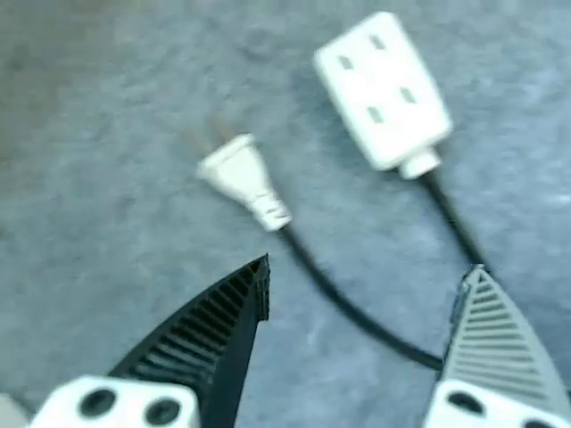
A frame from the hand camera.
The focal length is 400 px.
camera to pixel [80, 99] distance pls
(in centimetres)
About 18.6 cm.
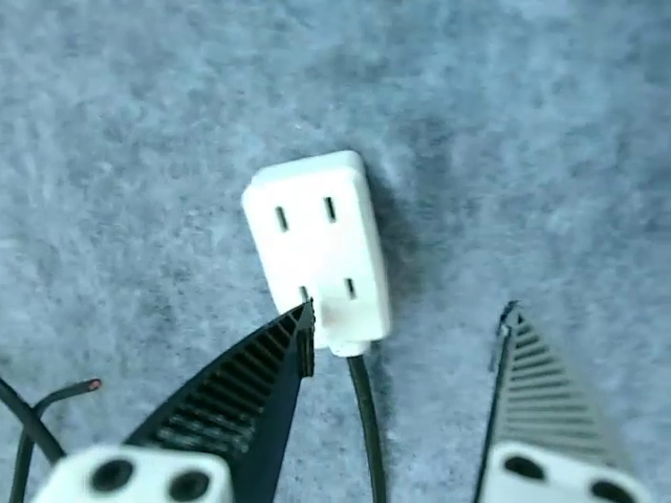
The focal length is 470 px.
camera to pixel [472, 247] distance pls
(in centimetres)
About 13.3 cm.
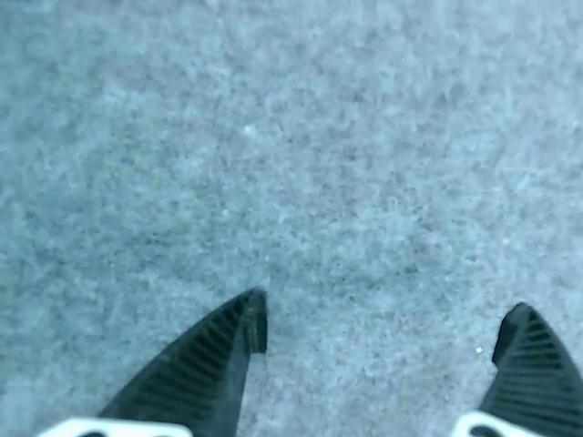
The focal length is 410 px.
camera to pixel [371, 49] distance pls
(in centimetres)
About 12.2 cm.
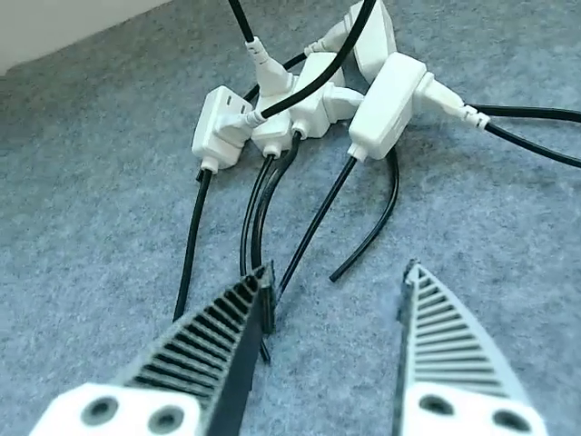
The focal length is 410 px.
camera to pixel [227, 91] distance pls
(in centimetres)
About 27.6 cm.
